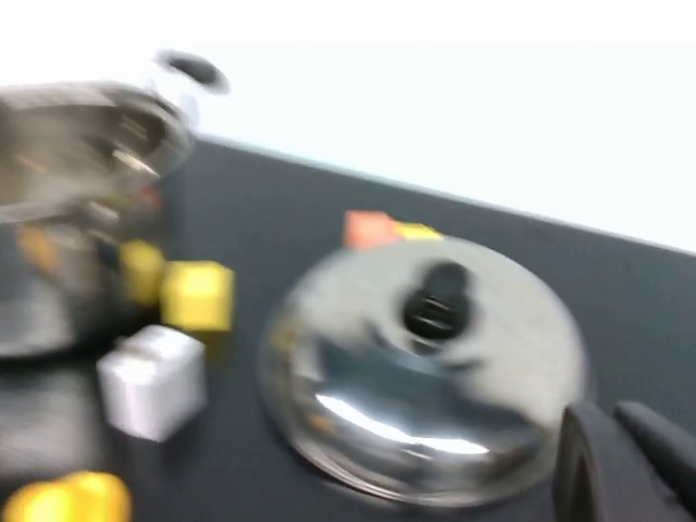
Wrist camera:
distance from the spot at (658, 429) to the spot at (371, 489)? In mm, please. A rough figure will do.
~271 millimetres
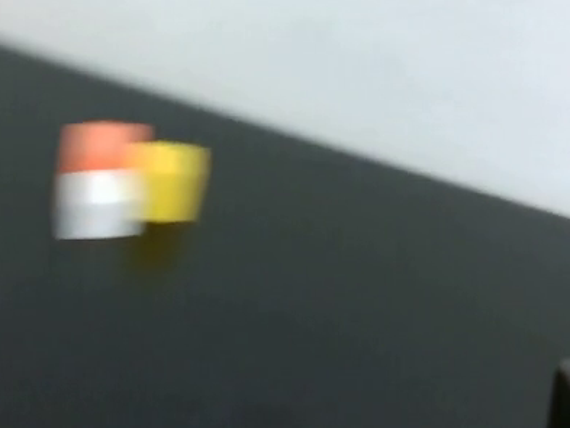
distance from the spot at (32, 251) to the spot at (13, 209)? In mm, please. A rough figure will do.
~33 millimetres
